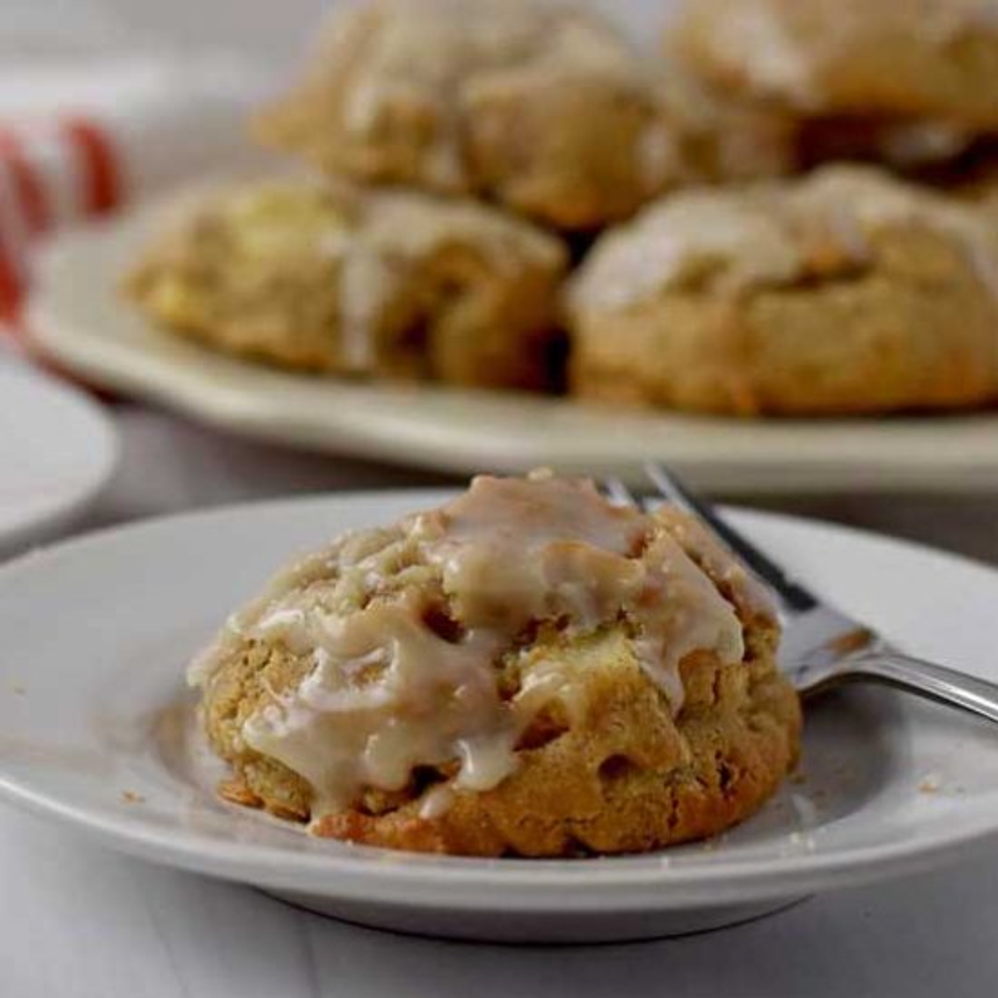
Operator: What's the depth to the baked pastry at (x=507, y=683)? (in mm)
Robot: About 464mm from the camera.
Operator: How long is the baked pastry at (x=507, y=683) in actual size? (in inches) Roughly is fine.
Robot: Roughly 3in.
